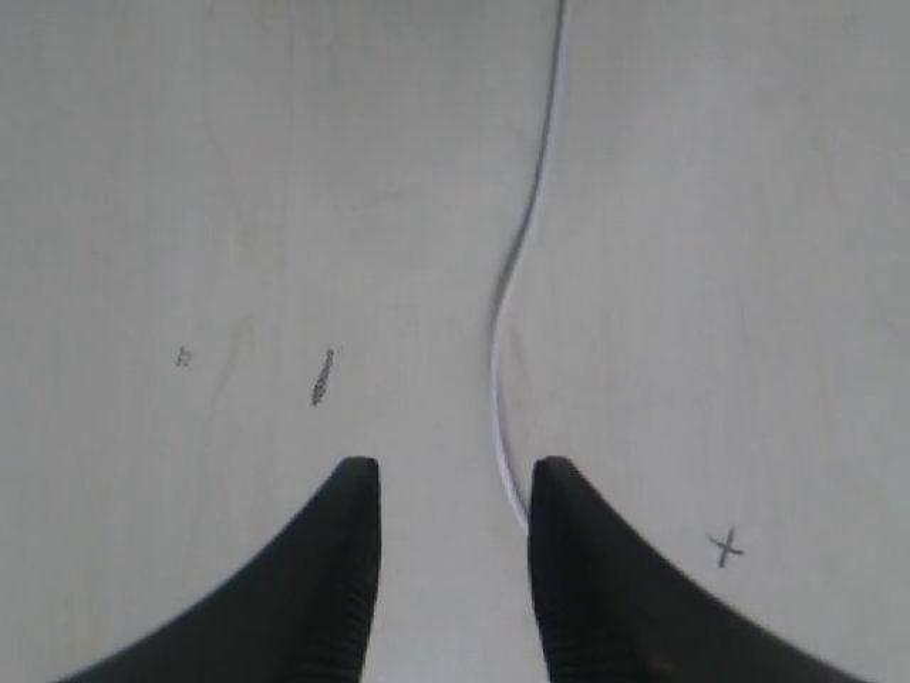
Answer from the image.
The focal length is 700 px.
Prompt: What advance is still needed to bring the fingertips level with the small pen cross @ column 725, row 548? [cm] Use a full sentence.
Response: The small pen cross @ column 725, row 548 lies ahead of the gripper tips, along the gripper axis, by 4.8 cm.

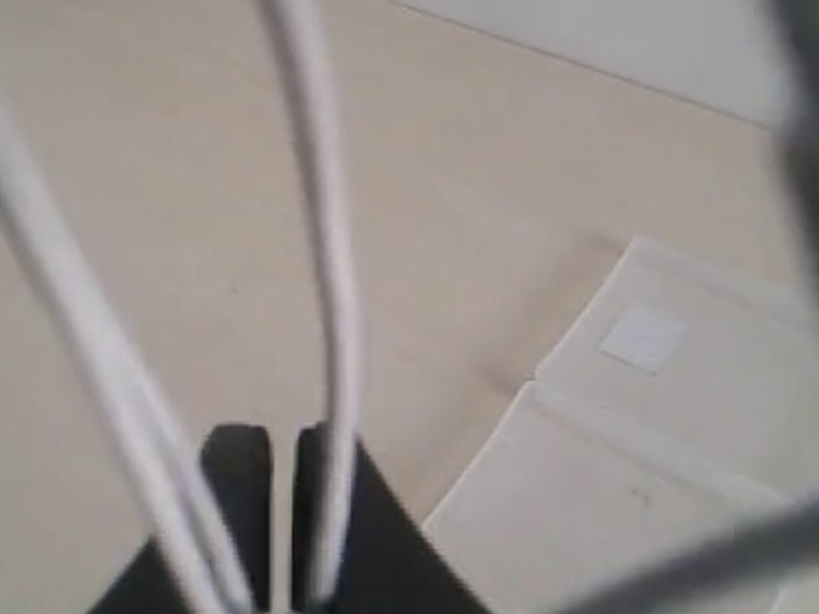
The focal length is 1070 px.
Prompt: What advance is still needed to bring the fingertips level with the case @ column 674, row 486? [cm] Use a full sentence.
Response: The case @ column 674, row 486 lies ahead of the gripper tips, along the gripper axis, by 23.6 cm.

